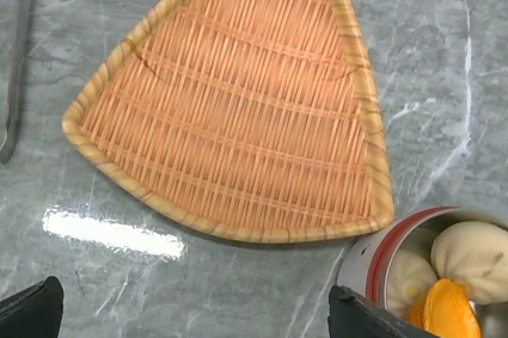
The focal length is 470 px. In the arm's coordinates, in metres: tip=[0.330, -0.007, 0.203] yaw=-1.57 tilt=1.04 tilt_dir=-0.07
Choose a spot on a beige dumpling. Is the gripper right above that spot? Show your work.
Beige dumpling: at (475, 253)
Spot straight below the gripper: (170, 302)
Gap right in the picture: about 0.183 m
Gap up in the picture: about 0.032 m
Picture right, in the arm's axes = (cos(yaw), sin(yaw)) = (cos(-1.57), sin(-1.57)) = (0.001, -1.000)
Picture up, in the arm's axes = (-sin(yaw), cos(yaw)) = (1.000, 0.001)
Move = gap right * picture right + gap up * picture up = 0.183 * (0.001, -1.000) + 0.032 * (1.000, 0.001) = (0.032, -0.183) m
Goal = tip + move = (0.330, -0.007) + (0.032, -0.183) = (0.362, -0.190) m
Distance to move = sqrt(0.032^2 + (-0.183)^2) = 0.186 m
Lined up (within 0.02 m)? 0.186 >= 0.02, so no
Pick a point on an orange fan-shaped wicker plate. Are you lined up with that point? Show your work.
Orange fan-shaped wicker plate: at (231, 112)
Spot straight below the gripper: (170, 302)
Gap right in the picture: about 0.040 m
Gap up in the picture: about 0.140 m
Picture right, in the arm's axes = (cos(yaw), sin(yaw)) = (cos(-1.57), sin(-1.57)) = (0.001, -1.000)
Picture up, in the arm's axes = (-sin(yaw), cos(yaw)) = (1.000, 0.001)
Move = gap right * picture right + gap up * picture up = 0.040 * (0.001, -1.000) + 0.140 * (1.000, 0.001) = (0.140, -0.040) m
Goal = tip + move = (0.330, -0.007) + (0.140, -0.040) = (0.470, -0.047) m
Distance to move = sqrt(0.140^2 + (-0.040)^2) = 0.146 m
Lined up (within 0.02 m)? 0.146 >= 0.02, so no
